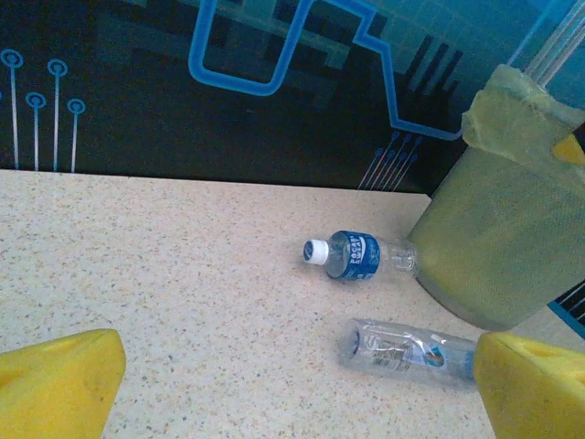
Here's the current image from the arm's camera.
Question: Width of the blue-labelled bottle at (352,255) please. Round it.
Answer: 6 cm.

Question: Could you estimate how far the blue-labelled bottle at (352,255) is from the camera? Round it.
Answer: 43 cm.

